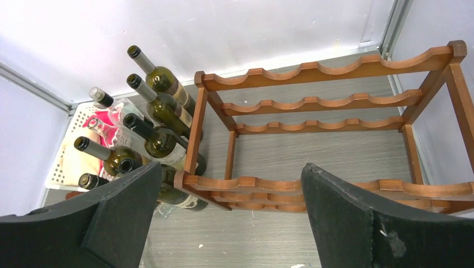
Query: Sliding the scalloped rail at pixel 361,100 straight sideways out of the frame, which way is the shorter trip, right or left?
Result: Right
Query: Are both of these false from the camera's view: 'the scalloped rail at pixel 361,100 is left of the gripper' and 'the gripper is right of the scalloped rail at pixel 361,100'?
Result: Yes
